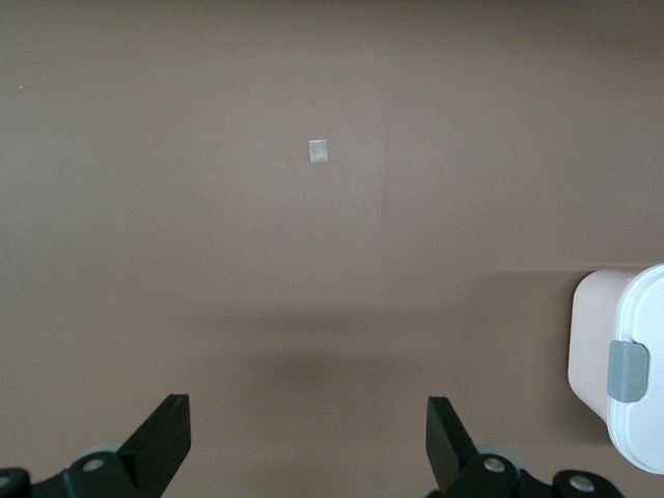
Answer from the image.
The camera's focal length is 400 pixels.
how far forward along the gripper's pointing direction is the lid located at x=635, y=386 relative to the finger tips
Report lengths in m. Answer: 0.258 metres in the pointing direction.
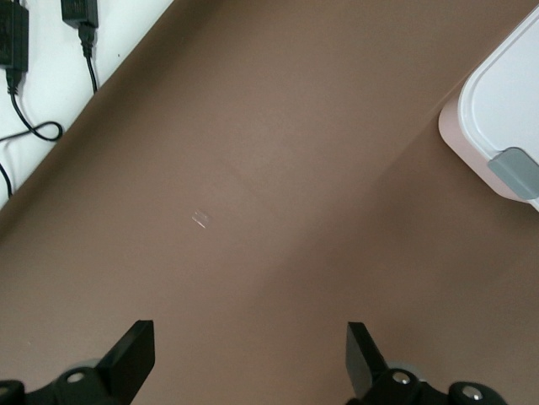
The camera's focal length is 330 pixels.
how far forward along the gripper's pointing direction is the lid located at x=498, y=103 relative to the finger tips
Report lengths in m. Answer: 0.222 metres in the pointing direction.
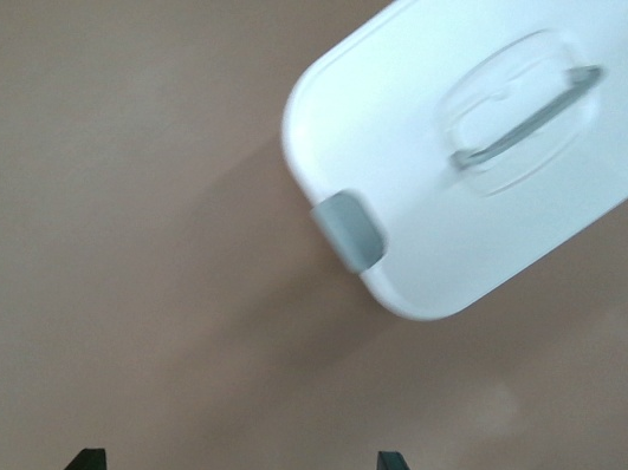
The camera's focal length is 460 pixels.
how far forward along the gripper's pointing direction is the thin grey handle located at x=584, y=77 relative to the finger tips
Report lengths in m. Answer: 0.210 metres in the pointing direction.
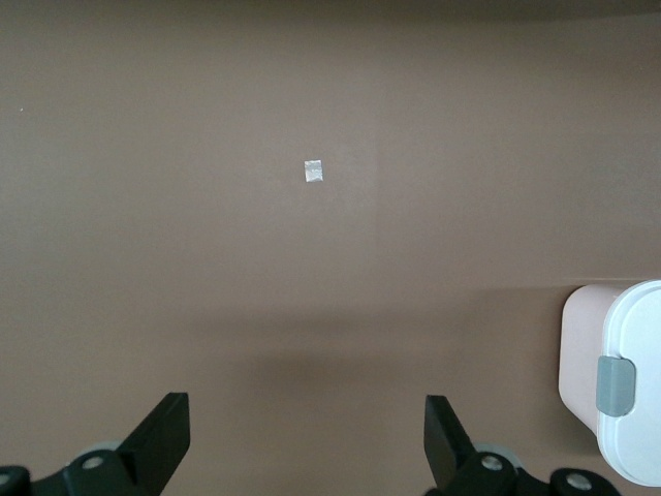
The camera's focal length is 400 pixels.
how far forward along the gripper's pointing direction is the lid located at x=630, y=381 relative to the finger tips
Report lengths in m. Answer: 0.270 metres in the pointing direction.
